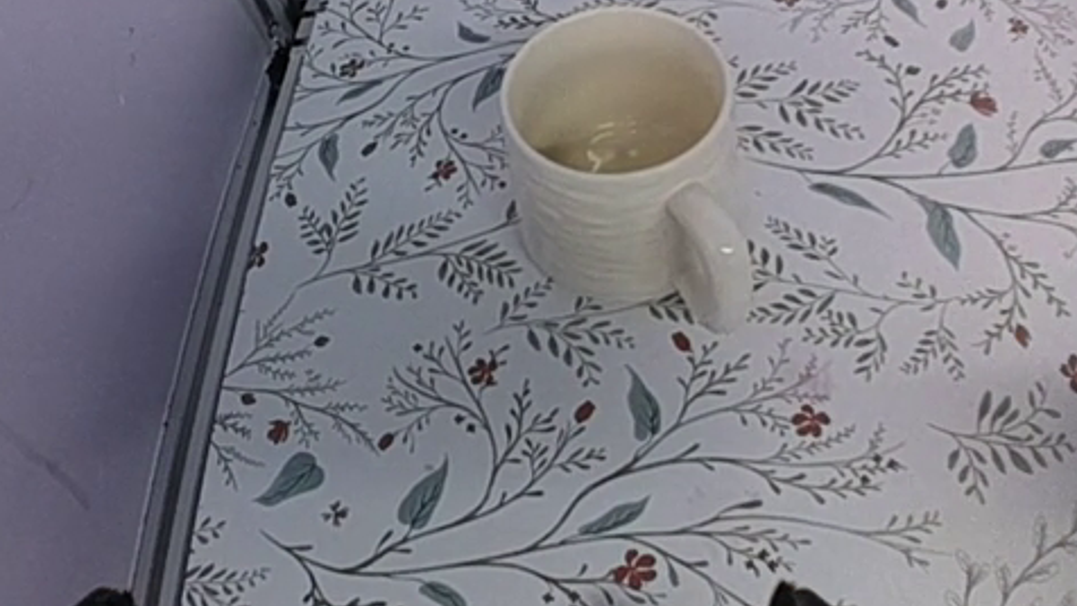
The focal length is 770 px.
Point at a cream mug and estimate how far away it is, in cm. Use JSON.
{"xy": [618, 96], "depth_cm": 33.4}
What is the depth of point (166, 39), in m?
0.427
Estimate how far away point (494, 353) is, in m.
0.331
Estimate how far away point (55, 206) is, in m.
0.337
